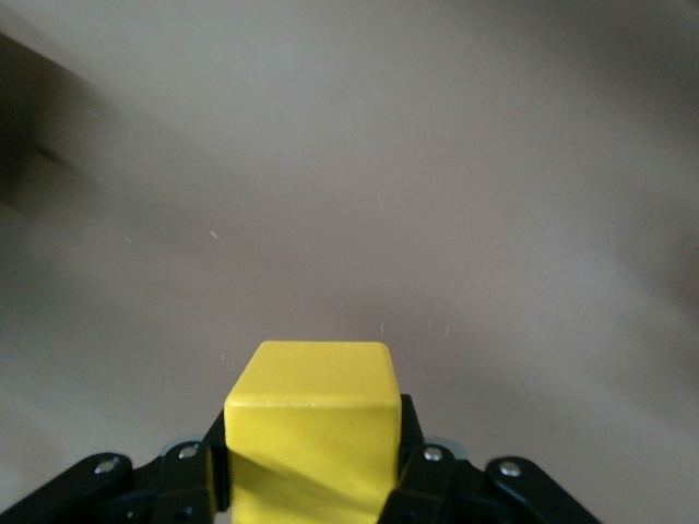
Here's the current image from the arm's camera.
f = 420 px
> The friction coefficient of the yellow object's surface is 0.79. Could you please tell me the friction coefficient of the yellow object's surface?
The friction coefficient of the yellow object's surface is 0.79.
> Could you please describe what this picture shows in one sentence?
A black gripper holds a bright yellow block with tapered sides in front of a blurry, plain greyish background.
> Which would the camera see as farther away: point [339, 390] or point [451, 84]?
point [451, 84]
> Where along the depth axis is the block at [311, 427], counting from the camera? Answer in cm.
11.7 centimetres
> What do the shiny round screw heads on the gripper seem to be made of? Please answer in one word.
Metal
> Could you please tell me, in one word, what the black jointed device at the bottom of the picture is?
Gripper
